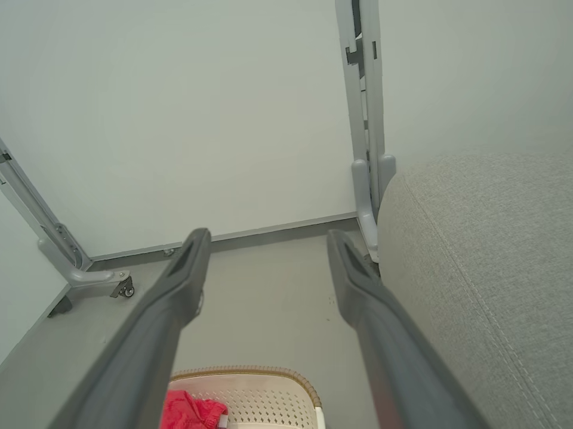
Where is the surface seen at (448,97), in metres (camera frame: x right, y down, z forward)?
(0.366, -0.267, 0.696)

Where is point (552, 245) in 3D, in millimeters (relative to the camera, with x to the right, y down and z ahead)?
(237, 28, 278)

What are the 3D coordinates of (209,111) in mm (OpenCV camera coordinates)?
(-192, -259, 716)

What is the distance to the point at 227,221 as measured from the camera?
896 mm

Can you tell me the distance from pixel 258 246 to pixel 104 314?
0.52 m

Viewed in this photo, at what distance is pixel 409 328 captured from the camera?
7.3 centimetres

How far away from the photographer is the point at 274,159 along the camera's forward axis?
2.581ft

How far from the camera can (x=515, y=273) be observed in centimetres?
27.4

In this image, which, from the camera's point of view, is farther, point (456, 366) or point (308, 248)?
point (308, 248)

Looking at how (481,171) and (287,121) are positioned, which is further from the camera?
(287,121)

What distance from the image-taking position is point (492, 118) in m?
0.72

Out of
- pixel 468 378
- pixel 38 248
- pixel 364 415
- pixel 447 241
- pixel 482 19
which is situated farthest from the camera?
pixel 38 248

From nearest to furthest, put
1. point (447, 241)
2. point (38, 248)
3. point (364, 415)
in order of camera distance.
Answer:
point (447, 241) → point (364, 415) → point (38, 248)

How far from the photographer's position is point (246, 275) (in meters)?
0.86

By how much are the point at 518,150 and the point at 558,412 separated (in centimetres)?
33.1

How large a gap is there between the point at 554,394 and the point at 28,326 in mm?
1044

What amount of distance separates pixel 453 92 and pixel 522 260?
54.2 centimetres

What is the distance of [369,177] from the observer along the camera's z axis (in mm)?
798

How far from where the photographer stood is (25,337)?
0.71 meters

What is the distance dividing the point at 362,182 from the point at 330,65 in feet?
0.99

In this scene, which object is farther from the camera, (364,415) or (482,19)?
(482,19)

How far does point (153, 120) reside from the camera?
726 millimetres

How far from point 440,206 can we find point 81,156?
0.89 m
